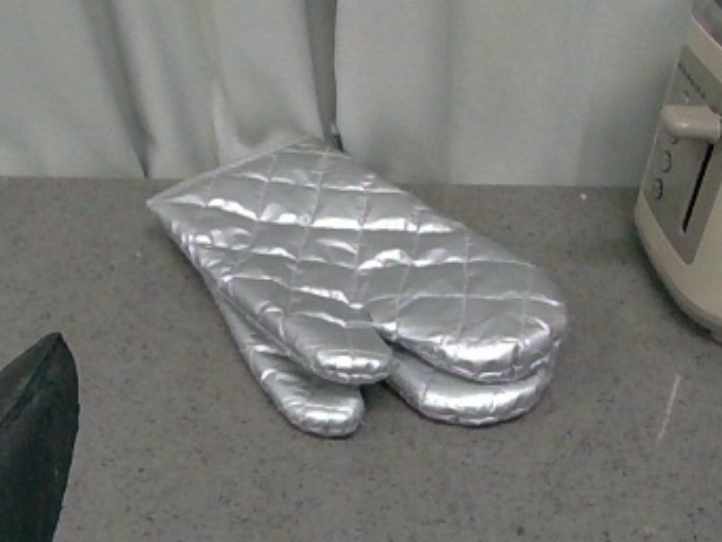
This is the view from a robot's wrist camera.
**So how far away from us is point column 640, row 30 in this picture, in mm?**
~591 mm

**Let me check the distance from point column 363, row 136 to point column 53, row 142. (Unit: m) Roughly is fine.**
~0.24 m

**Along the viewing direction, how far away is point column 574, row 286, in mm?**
~582 mm

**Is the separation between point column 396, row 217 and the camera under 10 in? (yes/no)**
no

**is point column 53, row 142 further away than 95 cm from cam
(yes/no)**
no

